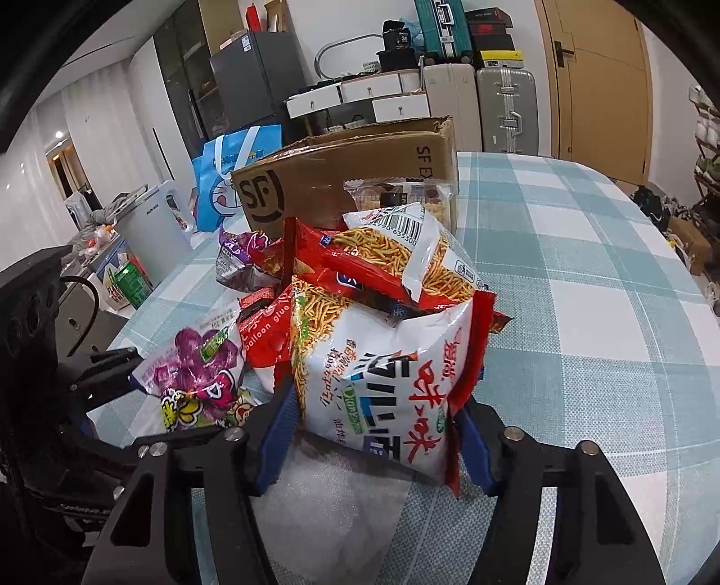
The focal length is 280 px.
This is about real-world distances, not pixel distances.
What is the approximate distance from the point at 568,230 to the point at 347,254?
0.27 meters

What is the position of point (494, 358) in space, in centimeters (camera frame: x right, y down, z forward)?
(7.5, 2.9, 15.7)

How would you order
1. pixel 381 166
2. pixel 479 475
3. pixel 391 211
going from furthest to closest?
pixel 381 166, pixel 391 211, pixel 479 475

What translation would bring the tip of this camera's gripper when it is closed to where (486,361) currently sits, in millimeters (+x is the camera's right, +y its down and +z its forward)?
(68, -6, 28)

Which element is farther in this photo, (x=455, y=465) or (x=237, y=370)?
(x=237, y=370)

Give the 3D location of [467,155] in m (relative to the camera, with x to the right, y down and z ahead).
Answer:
(0.198, -0.329, 0.490)

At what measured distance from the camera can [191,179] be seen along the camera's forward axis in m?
2.42

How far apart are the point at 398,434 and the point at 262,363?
0.325 feet

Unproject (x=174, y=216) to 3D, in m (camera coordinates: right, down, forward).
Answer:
(-0.531, -0.255, 0.568)

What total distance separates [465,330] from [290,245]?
0.403 ft

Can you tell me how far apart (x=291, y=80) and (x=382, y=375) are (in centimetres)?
315.0

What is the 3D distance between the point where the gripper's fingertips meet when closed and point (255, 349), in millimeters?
80

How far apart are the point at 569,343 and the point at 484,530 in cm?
12.7

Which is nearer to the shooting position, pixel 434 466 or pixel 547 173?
pixel 434 466

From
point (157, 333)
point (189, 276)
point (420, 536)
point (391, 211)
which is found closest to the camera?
point (420, 536)

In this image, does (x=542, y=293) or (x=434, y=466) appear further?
(x=542, y=293)

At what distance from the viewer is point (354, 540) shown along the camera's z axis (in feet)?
0.32

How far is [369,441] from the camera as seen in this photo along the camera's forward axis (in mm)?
100

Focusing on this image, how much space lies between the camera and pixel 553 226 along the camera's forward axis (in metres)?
0.25

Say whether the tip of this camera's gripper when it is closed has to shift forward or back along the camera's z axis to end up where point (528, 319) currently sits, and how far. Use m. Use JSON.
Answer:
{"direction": "forward", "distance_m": 0.042}

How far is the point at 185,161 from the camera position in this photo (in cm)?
225.2

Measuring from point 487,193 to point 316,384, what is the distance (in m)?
0.35

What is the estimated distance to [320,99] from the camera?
5.286 ft

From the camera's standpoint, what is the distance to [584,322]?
0.515 ft

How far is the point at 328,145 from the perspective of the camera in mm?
182

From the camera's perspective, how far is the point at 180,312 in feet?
0.89

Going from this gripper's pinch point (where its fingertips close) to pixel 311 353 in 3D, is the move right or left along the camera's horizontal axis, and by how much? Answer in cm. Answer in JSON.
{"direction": "left", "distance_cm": 2.5}
